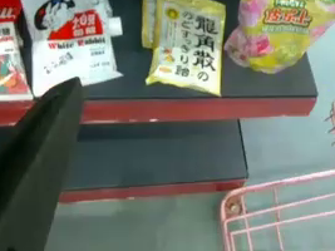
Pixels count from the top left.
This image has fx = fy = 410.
How far does the spot at pixel (230, 132) lie from the point of view of this shot? (in cm) Format: JSON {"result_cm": 111.7}
Determine whether the spot at pixel (74, 18) is positioned at a distance of less than 150 cm from the camera. Format: JSON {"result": true}
How far does the camera sit from the spot at pixel (76, 3)? (in cm) Format: JSON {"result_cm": 66.9}
is the camera less than 200 cm away from the spot at pixel (137, 158)
Format: JSON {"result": true}
Depth comparison between the spot at pixel (329, 40) and the spot at pixel (167, 55): which is farther? Format: JSON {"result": "spot at pixel (329, 40)"}
